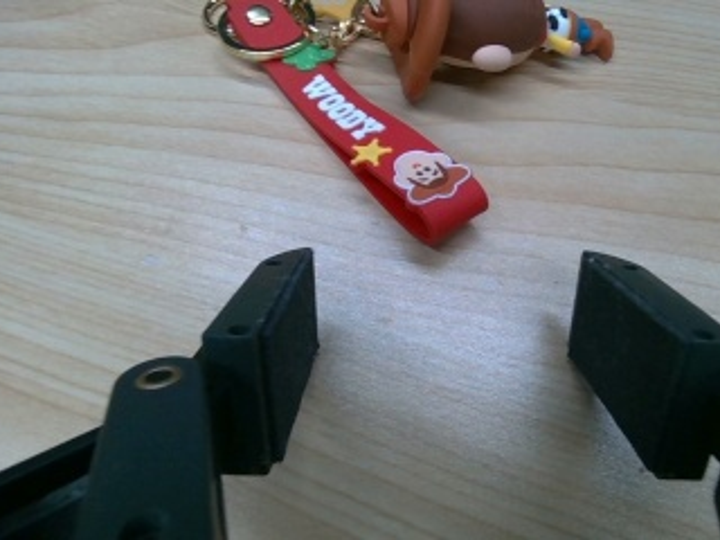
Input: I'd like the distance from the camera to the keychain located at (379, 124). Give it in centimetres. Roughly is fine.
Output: Approximately 13cm
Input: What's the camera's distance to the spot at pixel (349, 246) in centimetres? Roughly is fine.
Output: Approximately 12cm
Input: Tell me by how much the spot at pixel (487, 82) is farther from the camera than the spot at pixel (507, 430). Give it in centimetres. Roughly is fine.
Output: Approximately 5cm
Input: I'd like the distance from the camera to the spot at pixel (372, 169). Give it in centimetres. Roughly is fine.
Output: Approximately 12cm
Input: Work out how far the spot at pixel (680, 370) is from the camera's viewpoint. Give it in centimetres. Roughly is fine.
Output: Approximately 6cm
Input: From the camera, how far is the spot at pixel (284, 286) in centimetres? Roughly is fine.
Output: Approximately 8cm
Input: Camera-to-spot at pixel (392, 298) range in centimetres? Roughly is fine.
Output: Approximately 11cm
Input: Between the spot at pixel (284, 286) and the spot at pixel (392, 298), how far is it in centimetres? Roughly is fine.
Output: Approximately 4cm
